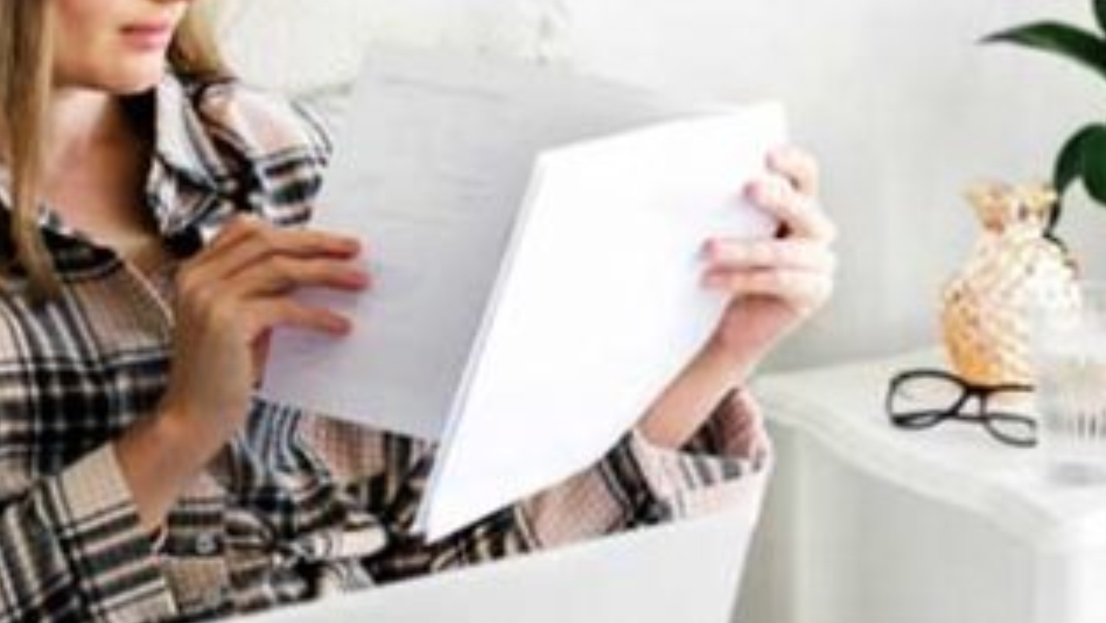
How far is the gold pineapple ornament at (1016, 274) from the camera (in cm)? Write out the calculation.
Edges: (1038, 183), (983, 387)
Actual span ≈ 15.0 cm
Span in pixels = √((1038 - 983)² + (387 - 183)²) = 211 px
Focal length ≈ 3140 px
Depth = focal length · actual span / span in pixels = 3140 · 15.0 / 211 = 223.2 cm
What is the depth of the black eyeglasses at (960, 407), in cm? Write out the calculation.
Edges: (881, 397), (1036, 420)
Actual span ≈ 11.3 cm
Span in pixels = √((1036 - 881)² + (420 - 397)²) = 157 px
Depth = focal length · actual span / span in pixels = 3140 · 11.3 / 157 = 226.0 cm
